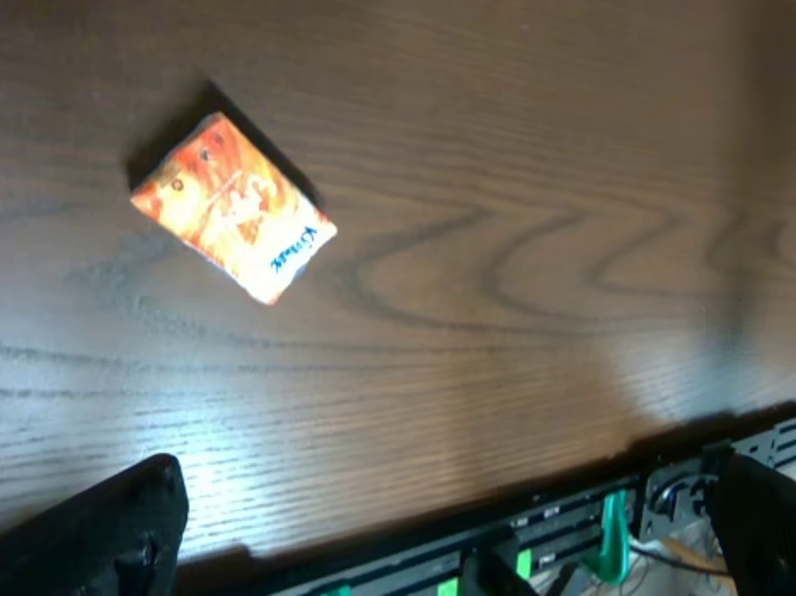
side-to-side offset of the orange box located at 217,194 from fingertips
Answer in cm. left by 9.6
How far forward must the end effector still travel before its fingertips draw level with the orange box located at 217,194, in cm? 15.6
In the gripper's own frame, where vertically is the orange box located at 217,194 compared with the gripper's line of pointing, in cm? up by 0.6
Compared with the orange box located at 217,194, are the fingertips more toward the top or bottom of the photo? bottom
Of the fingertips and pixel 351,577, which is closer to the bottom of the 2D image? pixel 351,577
